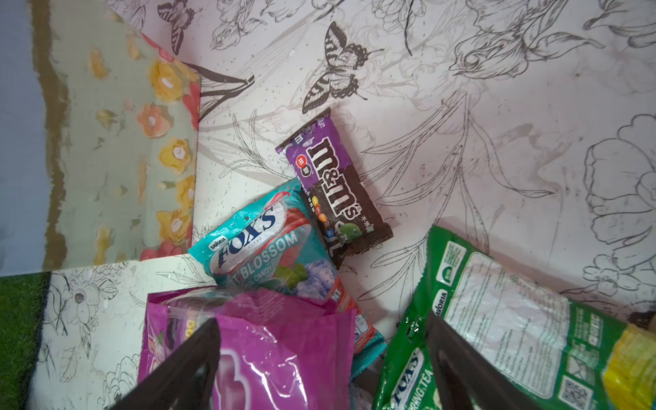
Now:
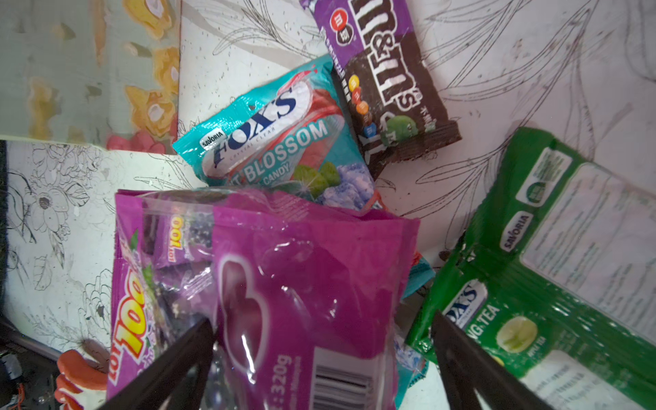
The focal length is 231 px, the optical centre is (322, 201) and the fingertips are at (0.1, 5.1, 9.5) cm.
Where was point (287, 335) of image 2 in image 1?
[261, 409]
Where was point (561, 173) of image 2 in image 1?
[460, 261]
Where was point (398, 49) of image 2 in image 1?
[342, 177]
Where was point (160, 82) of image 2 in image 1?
[180, 202]
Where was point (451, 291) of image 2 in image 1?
[404, 358]
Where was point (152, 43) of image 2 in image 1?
[176, 177]
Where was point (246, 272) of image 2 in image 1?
[234, 361]
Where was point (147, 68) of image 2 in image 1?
[171, 195]
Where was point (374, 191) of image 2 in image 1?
[335, 280]
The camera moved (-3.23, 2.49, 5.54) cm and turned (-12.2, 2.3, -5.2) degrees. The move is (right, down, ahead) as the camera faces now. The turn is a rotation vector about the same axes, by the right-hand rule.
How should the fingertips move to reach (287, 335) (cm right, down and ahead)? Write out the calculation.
In image 1: (261, 409)
Lens distortion: small
Corrected for the turn = (261, 409) rotated by (12.2, -2.3, 5.2) degrees = (246, 330)
Parallax in x = 246 - 287 = -41 px
Pixels from centre = 246 - 322 = -76 px
Depth = (focal length × move right - pixels from centre × move ahead) / parallax = (231 × (-3.23) - (-76) × 5.54) / (-41) = (-746.13 - (-421.04)) / (-41) = -325.09 / (-41) = 7.9 cm
Right of the camera ≈ -1.2 cm
Down from the camera ≈ 4.3 cm
From the fingertips = (right, down, depth) - fingertips = (-1.2, 4.3, 7.9) - (0.1, 5.1, 9.5) = (-1.3, -0.8, -1.6) cm
Between the fingers? maybe
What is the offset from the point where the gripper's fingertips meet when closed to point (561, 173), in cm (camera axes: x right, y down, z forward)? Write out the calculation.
In image 1: (460, 261)
Lens distortion: small
Corrected for the turn = (460, 261) rotated by (12.2, -2.3, 5.2) degrees = (440, 221)
Parallax in x = 440 - 561 = -121 px
Pixels from centre = 440 - 322 = 118 px
Depth = (focal length × move right - pixels from centre × move ahead) / parallax = (231 × (-3.23) - 118 × 5.54) / (-121) = (-746.13 - 653.72) / (-121) = -1399.85 / (-121) = 11.6 cm
Right of the camera = (x - centre x) × depth / focal length = (561 - 322) × 11.6 / 231 = 12.0 cm
Down from the camera = (y - centre y) × depth / focal length = (173 - 201) × 11.6 / 231 = -1.4 cm
From the fingertips = (right, down, depth) - fingertips = (12.0, -1.4, 11.6) - (0.1, 5.1, 9.5) = (11.9, -6.5, 2.1) cm
Between the fingers? no
